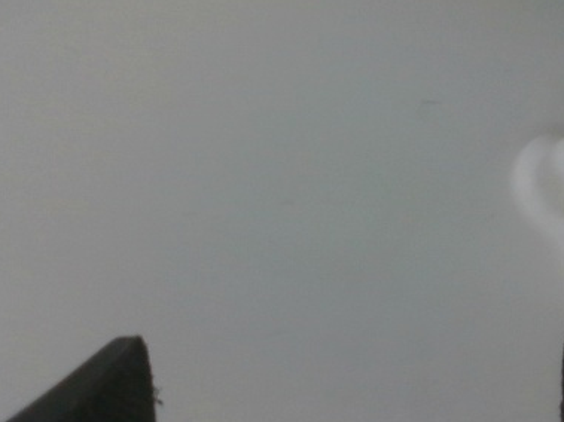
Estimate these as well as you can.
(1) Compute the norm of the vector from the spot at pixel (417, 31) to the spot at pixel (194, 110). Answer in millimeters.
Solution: Approximately 140 millimeters.
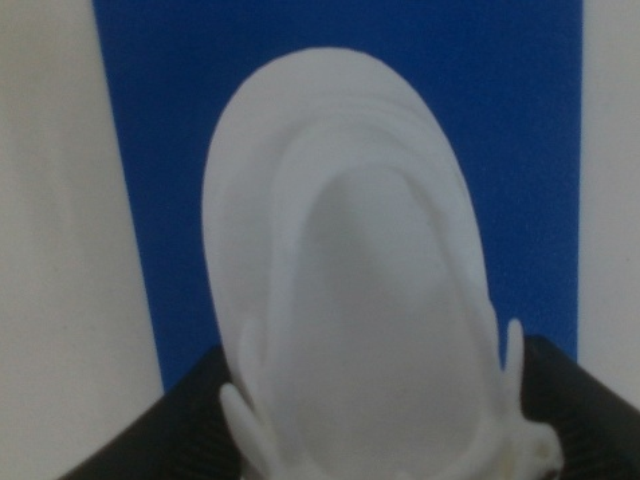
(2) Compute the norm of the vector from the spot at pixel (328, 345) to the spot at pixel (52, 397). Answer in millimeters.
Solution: Approximately 81 millimeters.
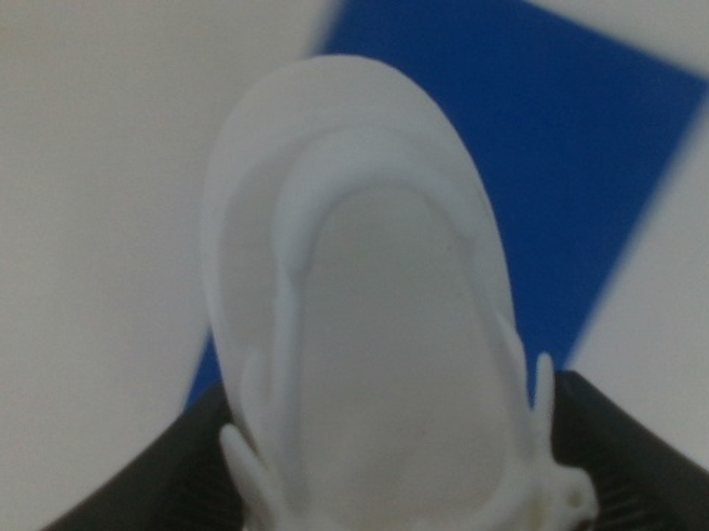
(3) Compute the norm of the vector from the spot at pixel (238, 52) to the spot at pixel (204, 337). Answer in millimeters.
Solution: Approximately 83 millimeters.
